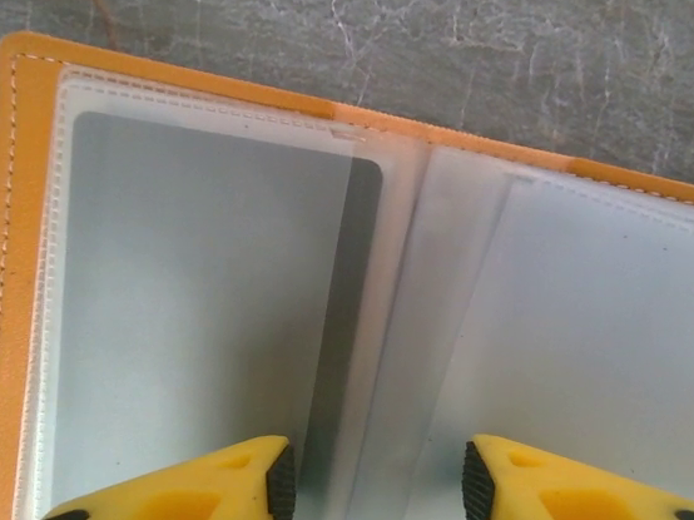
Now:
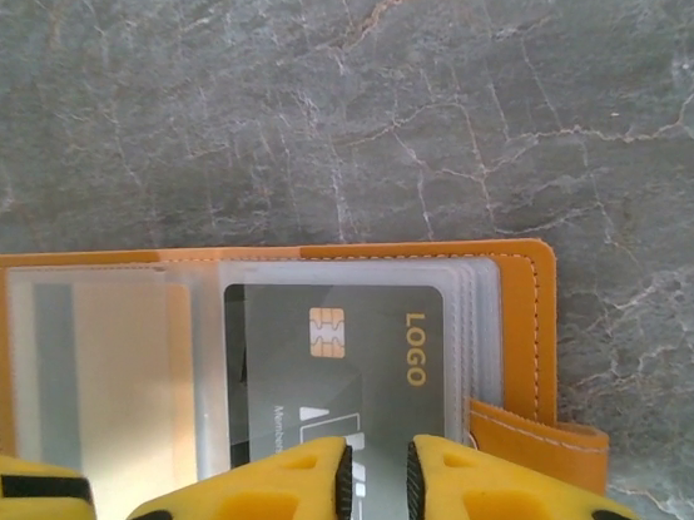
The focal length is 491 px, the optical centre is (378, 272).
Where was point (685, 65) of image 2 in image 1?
out of view
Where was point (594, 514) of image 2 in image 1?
on the gripper
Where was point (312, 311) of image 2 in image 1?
moved
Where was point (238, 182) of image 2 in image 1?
[518, 107]
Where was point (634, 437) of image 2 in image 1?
out of view
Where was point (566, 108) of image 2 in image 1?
out of view
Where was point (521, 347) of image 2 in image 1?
out of view
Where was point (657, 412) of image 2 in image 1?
out of view
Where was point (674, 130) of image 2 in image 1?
out of view
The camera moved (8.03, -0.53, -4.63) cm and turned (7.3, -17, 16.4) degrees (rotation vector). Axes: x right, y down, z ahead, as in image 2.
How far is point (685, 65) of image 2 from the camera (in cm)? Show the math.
Match in image 1: out of view, so can't triangulate
Depth ≈ 9.7 cm
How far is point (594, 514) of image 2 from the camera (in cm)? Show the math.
Match in image 1: it moves with the camera, so can't triangulate
Depth ≈ 6.2 cm
